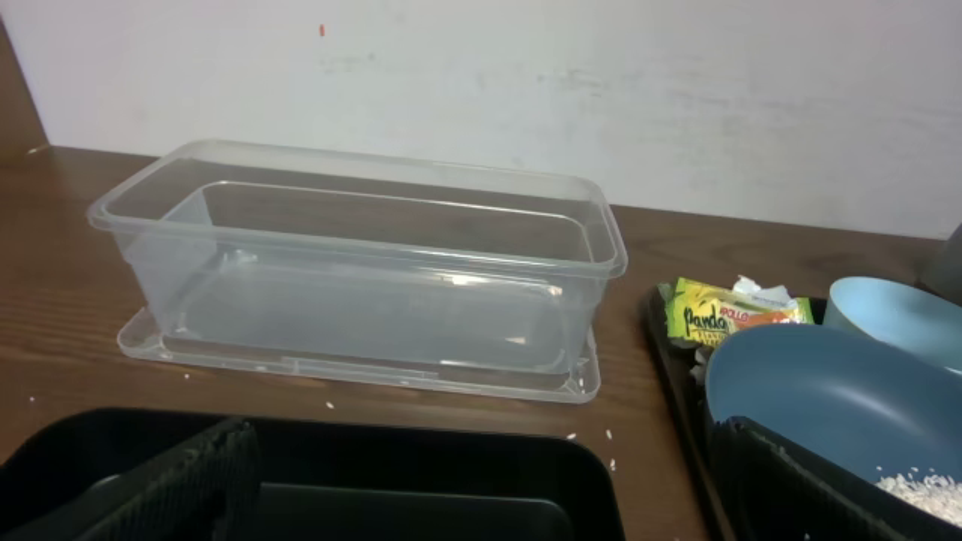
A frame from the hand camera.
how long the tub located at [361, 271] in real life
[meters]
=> 0.294 meters
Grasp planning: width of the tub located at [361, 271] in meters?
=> 0.172 meters
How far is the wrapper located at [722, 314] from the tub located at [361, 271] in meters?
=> 0.254 meters
